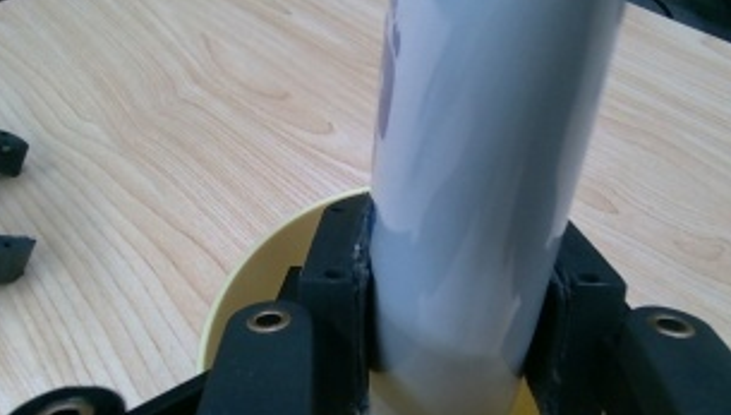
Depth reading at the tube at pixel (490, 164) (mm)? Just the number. 56
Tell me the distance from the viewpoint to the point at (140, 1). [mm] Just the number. 399
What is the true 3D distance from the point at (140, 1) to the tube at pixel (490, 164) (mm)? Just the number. 414
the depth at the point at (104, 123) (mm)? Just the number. 312
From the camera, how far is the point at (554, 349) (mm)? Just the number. 76
